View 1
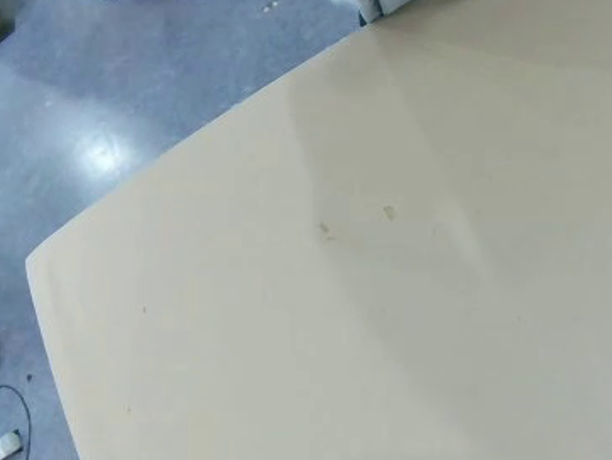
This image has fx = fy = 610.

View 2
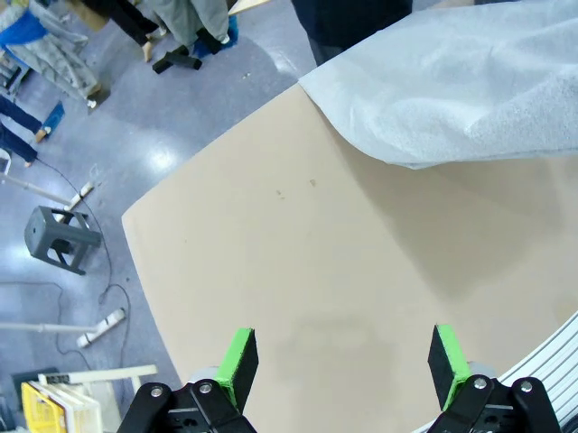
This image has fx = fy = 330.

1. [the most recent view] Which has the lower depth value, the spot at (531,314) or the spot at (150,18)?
The closer one is the spot at (531,314).
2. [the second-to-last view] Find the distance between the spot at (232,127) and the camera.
It's roughly 596 millimeters from the lens.
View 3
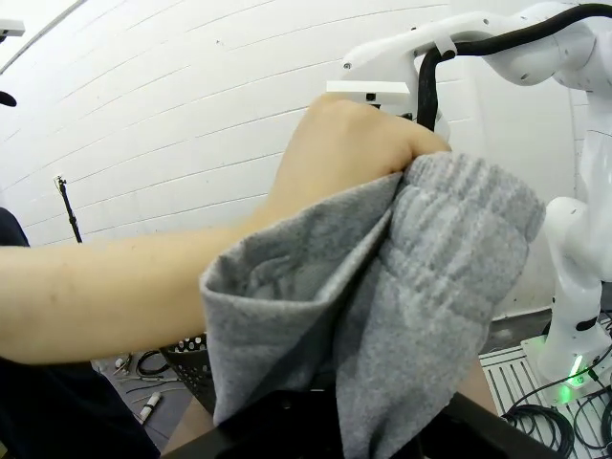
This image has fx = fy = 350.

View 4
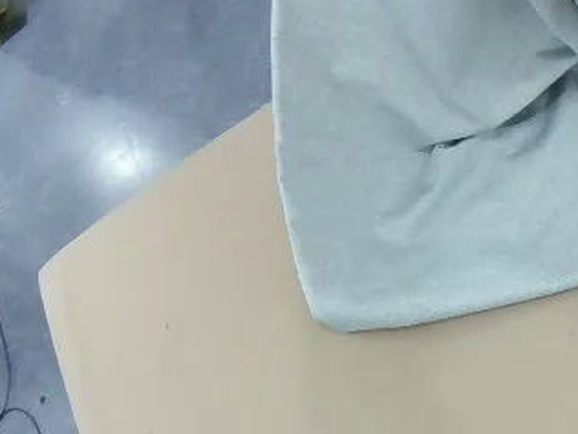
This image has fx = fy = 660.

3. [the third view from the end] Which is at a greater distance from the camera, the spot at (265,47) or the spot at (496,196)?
The spot at (265,47), it's more distant.
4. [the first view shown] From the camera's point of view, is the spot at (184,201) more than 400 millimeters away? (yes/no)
Yes
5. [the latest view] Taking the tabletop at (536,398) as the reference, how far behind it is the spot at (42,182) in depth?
Approximately 1640 millimeters.
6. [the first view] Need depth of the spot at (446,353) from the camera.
I'd estimate 453 millimeters.
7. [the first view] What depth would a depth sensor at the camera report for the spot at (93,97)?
1986 millimeters.
